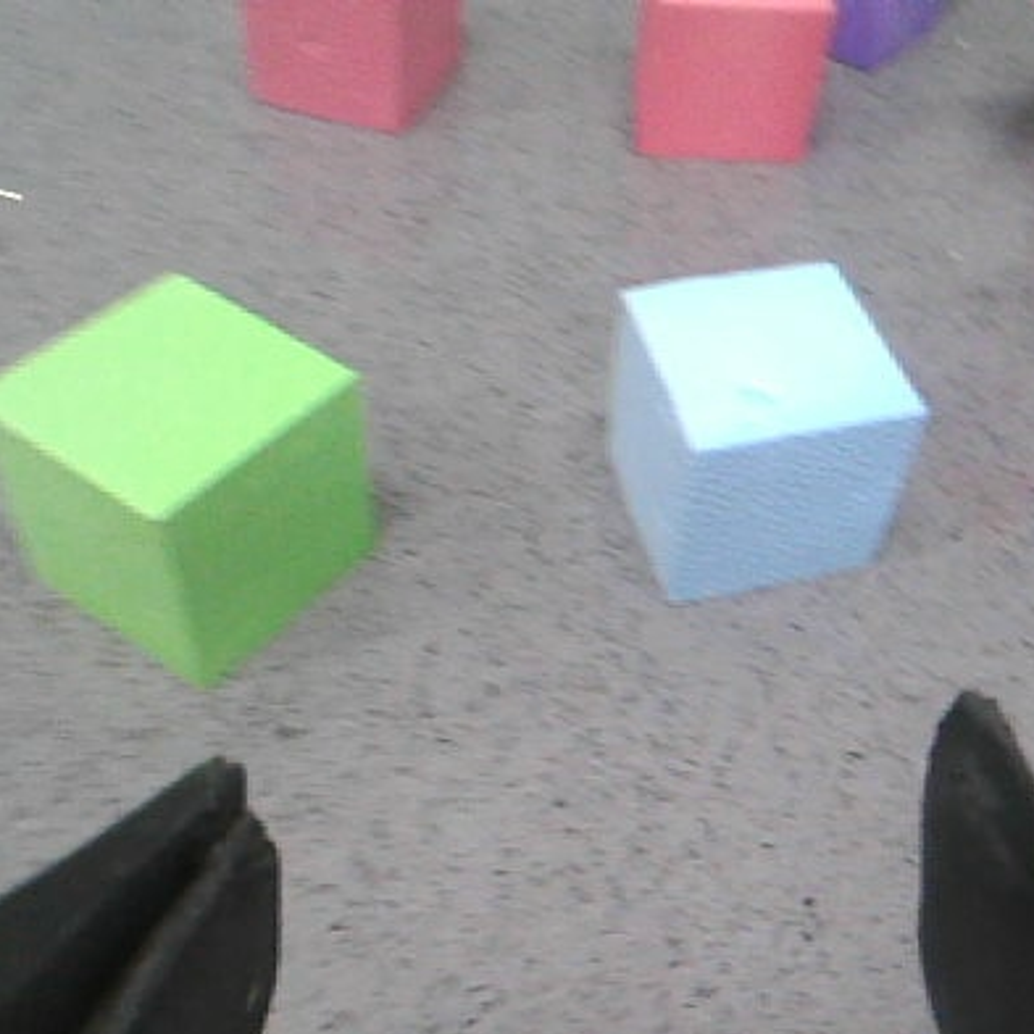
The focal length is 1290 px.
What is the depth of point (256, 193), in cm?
44.5
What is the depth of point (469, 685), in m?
0.319
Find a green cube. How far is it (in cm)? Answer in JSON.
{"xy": [172, 445], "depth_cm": 27.9}
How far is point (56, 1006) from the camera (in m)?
0.078
